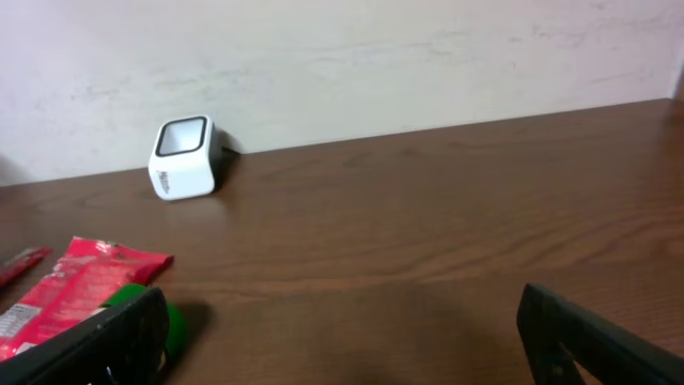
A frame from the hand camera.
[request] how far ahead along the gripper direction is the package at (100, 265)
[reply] Around 8.1 inches.
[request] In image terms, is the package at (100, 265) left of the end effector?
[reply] Yes.
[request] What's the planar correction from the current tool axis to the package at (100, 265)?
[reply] 9.3 inches left, 5.4 inches down.
